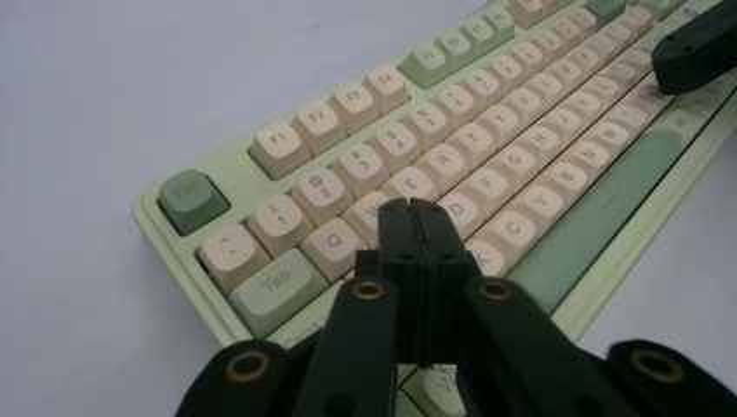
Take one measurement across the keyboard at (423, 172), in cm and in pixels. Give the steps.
Physical span ≈ 23.8 cm
Edge pixels: (156, 181), (707, 164)
Span in the image = sqrt((707 - 156)^2 + (181 - 164)^2) = 551 px
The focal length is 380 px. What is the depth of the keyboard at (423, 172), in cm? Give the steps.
Distance from the camera = focal length * physical span / span in the image = 380 * 23.8 / 551 = 16.4 cm
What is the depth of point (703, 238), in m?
0.17
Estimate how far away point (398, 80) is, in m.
0.17
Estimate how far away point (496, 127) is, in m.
0.17
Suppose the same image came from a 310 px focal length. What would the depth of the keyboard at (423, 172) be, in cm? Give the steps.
Distance from the camera = focal length * physical span / span in the image = 310 * 23.8 / 551 = 13.4 cm
